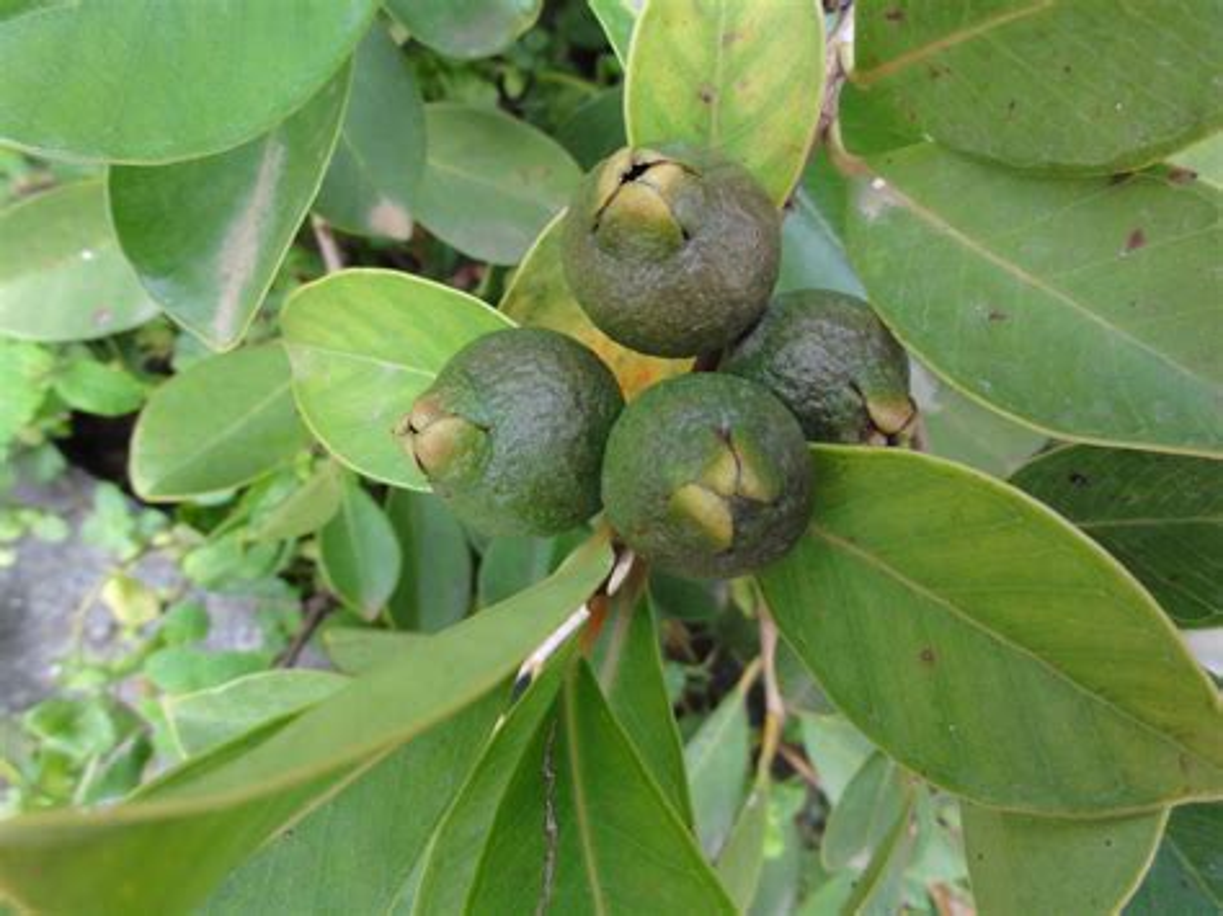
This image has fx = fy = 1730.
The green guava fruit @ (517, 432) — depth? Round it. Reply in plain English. 0.24 m.
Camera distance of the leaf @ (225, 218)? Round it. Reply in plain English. Around 0.31 m.
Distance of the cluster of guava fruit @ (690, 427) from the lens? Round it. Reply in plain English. I'd say 0.23 m.
